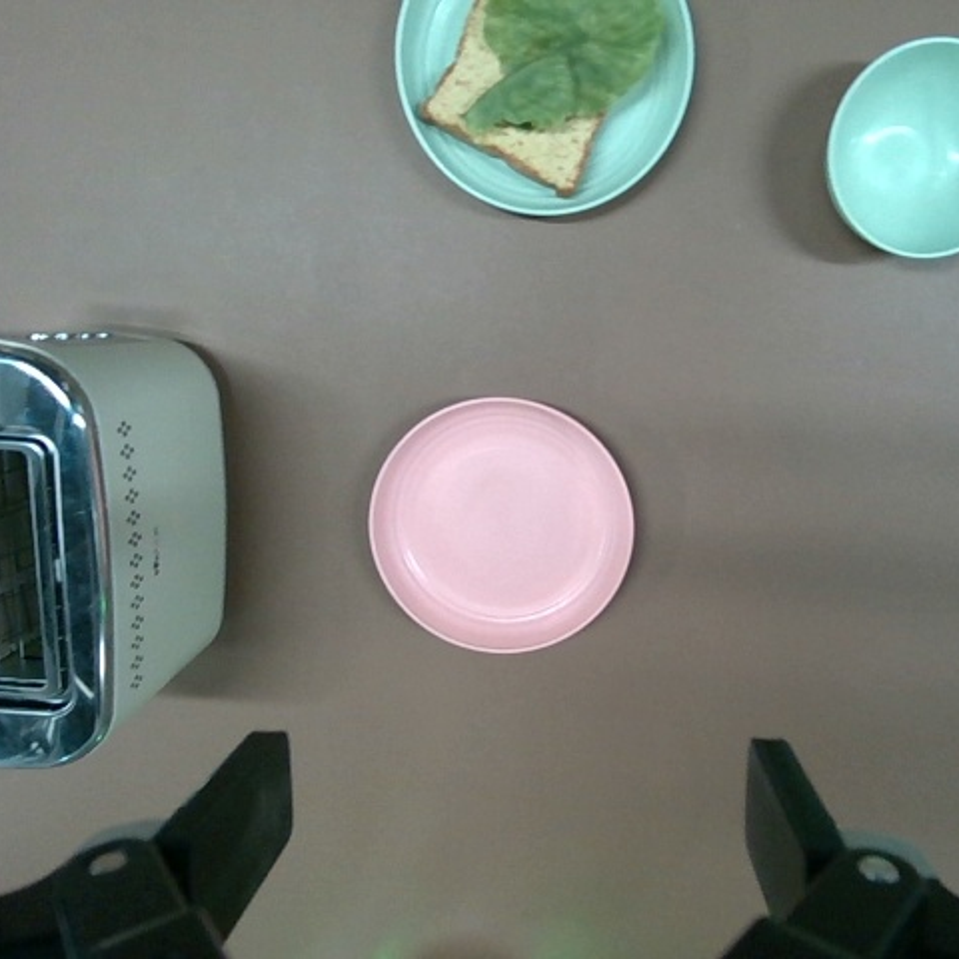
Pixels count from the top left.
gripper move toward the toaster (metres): 0.256 left, 0.064 up, 0.253 forward
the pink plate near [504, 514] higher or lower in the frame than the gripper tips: higher
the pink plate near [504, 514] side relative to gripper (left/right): left
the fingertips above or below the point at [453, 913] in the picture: above
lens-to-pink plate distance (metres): 0.600
